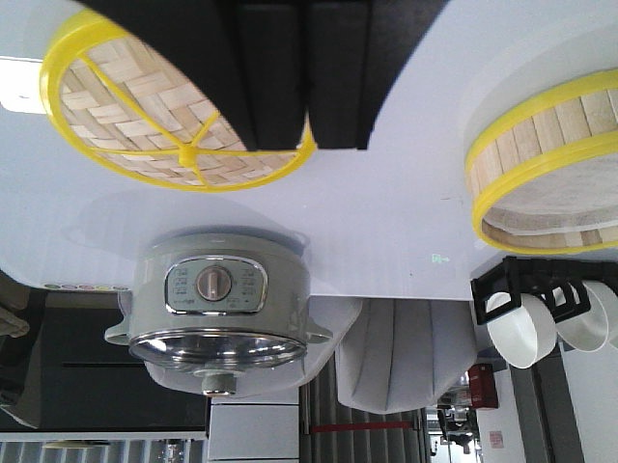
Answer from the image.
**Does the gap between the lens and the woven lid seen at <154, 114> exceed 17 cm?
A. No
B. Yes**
B. Yes

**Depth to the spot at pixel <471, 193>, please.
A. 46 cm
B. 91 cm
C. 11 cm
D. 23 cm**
A. 46 cm

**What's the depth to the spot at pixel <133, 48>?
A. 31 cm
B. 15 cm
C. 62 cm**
A. 31 cm

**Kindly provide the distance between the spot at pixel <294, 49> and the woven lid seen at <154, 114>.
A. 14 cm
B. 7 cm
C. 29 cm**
C. 29 cm

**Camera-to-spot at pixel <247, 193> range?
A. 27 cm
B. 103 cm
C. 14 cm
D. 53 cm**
D. 53 cm

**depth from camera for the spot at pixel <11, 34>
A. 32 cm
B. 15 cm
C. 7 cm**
A. 32 cm

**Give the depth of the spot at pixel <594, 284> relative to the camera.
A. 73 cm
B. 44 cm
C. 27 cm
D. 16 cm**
A. 73 cm

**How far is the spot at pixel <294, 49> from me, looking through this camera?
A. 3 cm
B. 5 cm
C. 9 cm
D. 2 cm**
C. 9 cm

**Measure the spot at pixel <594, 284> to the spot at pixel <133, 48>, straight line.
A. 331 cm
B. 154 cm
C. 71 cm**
C. 71 cm

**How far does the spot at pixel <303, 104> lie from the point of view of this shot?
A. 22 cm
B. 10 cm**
B. 10 cm

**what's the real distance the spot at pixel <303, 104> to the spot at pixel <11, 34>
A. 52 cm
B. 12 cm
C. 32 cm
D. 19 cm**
C. 32 cm

